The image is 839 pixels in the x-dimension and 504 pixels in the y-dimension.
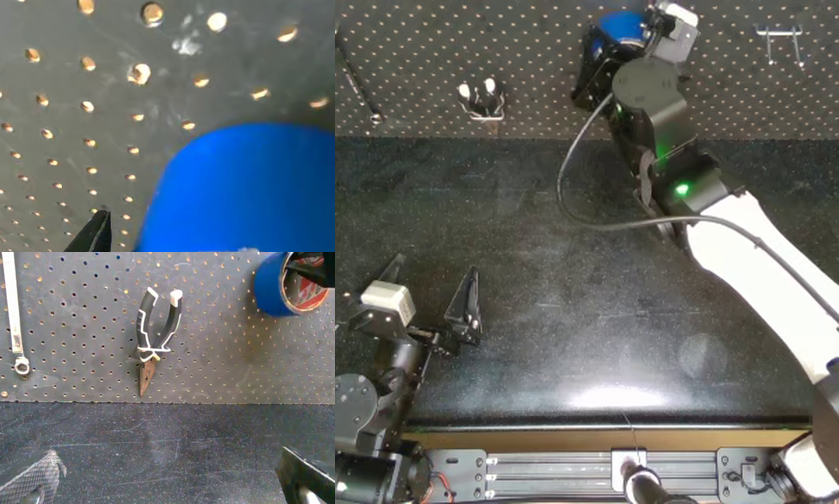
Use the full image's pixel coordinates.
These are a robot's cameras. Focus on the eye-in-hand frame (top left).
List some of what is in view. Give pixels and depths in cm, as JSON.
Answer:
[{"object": "roll", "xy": [268, 195], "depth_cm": 6.7}]

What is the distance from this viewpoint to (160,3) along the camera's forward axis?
7.1 centimetres

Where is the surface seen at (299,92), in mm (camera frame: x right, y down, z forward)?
(40, -10, 85)

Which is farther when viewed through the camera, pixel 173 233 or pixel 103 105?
pixel 103 105

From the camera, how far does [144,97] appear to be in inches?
3.61

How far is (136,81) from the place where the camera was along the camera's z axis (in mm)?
87

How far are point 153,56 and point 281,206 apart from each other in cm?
5.3

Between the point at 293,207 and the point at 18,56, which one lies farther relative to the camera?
the point at 18,56

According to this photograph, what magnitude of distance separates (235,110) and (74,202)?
103 millimetres

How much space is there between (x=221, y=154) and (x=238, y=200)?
0.019 meters

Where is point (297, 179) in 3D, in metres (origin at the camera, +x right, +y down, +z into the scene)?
(0.033, 0.014, 0.071)

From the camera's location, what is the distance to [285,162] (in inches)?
2.99

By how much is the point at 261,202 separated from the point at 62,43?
0.073 meters

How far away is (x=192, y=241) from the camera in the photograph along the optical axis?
0.206ft

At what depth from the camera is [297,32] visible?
0.242ft

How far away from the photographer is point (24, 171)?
0.421 feet

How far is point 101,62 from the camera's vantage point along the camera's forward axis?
0.084 m

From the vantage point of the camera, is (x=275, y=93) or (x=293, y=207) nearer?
(x=293, y=207)
